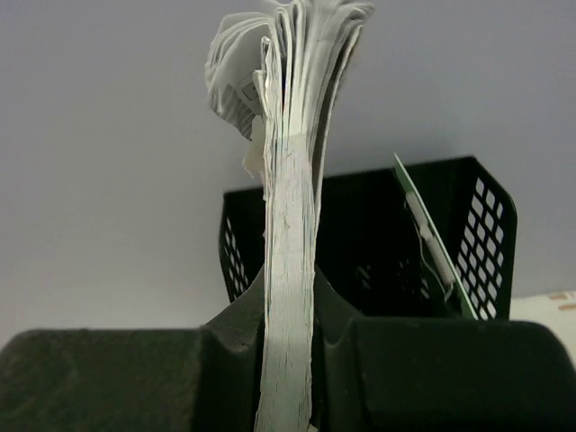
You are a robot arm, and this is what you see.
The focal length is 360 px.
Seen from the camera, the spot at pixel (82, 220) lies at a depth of 15.4 in.
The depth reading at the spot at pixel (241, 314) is 3.6 in.
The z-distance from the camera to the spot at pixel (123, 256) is 16.8 in.
